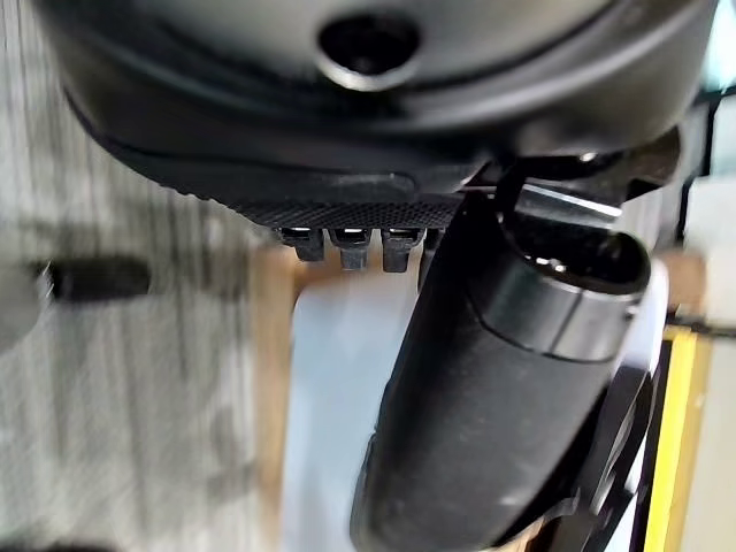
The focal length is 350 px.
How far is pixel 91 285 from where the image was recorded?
1.564 ft

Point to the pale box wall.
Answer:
(332, 391)

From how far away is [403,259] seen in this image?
0.567ft

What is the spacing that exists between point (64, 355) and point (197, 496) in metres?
0.307

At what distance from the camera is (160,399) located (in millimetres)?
541

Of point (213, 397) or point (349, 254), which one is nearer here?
point (349, 254)

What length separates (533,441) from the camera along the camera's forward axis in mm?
63

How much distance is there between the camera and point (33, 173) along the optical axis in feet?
1.407

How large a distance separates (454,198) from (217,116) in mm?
44

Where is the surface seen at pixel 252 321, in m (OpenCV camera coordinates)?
(-0.231, 0.054, 0.606)

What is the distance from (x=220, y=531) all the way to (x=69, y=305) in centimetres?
45.4

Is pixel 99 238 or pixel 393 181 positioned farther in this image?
pixel 99 238

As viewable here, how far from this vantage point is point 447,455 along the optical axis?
0.066 m

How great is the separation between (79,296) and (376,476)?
1.876 ft

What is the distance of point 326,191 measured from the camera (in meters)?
0.066

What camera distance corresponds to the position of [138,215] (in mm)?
498

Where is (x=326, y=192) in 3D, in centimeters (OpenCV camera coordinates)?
(-1.1, -1.9, 6.6)
